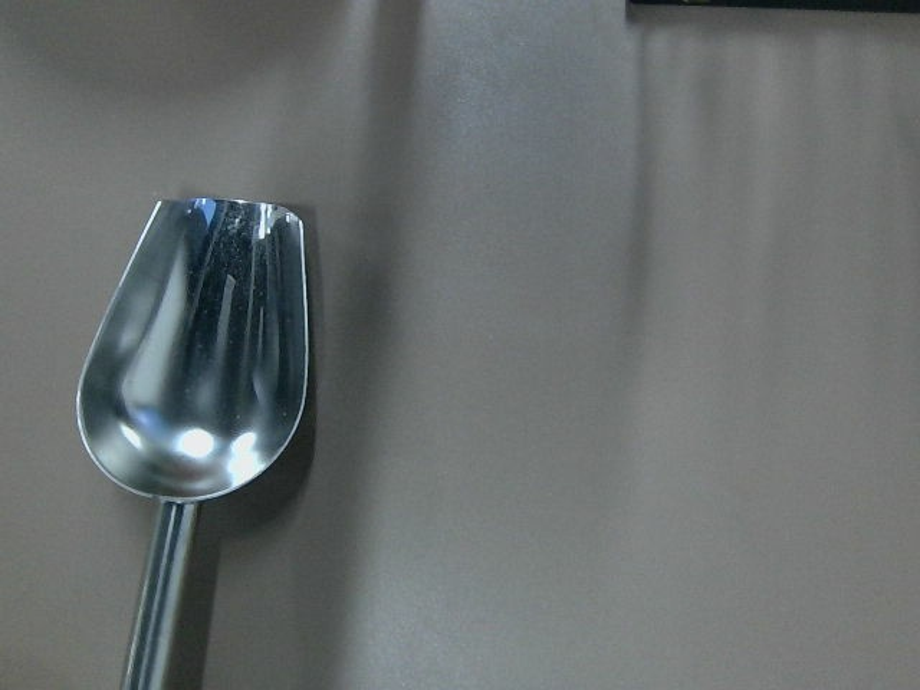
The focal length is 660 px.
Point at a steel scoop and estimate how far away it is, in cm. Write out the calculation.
Location: (193, 394)
Edges: (80, 392), (260, 472)
Size in the image = sqrt((260 - 80)^2 + (472 - 392)^2) = 197 px
Actual size ≈ 8.4 cm
Depth = focal length * actual size / size in the image = 660 * 8.4 / 197 = 28.1 cm
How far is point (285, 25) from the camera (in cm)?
34.3
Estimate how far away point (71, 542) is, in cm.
32.1
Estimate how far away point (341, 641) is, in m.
0.32
